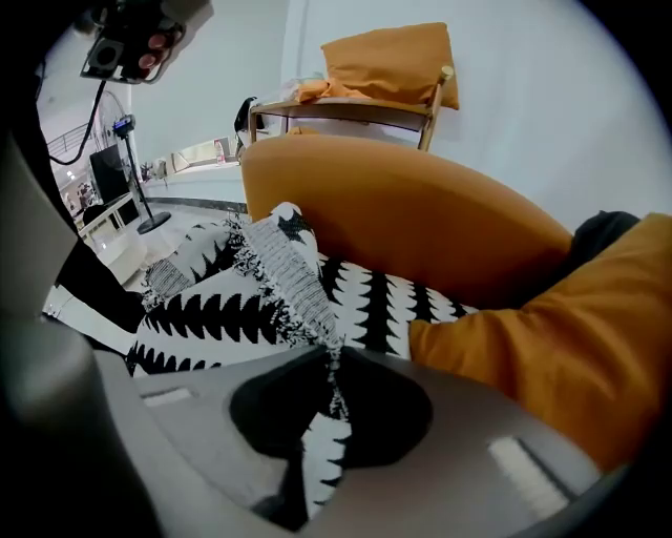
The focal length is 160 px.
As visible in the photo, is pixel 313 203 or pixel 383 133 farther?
pixel 383 133

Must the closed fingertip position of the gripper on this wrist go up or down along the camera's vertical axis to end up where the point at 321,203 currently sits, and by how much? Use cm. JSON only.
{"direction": "up", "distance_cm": 13.9}

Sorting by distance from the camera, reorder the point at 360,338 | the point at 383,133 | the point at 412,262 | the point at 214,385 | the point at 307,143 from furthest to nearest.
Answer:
the point at 383,133 > the point at 412,262 > the point at 307,143 > the point at 360,338 > the point at 214,385

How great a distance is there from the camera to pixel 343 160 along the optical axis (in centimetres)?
16.6

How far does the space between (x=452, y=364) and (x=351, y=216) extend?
0.20 m

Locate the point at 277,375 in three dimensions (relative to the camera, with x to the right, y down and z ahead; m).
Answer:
(-0.028, 0.051, 0.064)

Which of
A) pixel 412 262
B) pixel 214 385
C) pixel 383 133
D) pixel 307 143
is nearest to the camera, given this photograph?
pixel 214 385

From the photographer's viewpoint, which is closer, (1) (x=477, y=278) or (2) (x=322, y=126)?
(1) (x=477, y=278)

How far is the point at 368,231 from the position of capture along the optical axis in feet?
0.70

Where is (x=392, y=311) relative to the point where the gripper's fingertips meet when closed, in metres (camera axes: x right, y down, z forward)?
(0.073, 0.000, 0.072)

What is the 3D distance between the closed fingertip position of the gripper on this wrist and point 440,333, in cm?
11.1

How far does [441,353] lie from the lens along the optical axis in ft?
0.37

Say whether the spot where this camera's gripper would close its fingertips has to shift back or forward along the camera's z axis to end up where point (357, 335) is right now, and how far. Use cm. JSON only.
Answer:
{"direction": "forward", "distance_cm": 4.5}

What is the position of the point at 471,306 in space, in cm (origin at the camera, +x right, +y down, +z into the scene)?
(24.5, 7.2, 23.1)

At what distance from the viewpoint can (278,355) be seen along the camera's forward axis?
0.09 m

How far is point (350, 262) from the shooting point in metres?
0.26

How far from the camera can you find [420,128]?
511 mm

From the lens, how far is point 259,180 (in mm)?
213

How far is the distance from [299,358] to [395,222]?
0.18 metres

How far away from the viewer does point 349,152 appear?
16.3 cm

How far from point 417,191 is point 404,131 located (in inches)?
28.86

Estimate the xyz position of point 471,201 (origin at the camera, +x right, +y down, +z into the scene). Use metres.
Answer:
(0.155, -0.075, 0.142)

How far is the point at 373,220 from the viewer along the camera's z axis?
0.653 ft

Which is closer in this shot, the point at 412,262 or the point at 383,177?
the point at 383,177

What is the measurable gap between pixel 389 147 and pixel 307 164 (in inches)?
4.04

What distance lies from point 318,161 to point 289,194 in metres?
0.07

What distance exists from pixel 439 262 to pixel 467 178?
0.12 meters
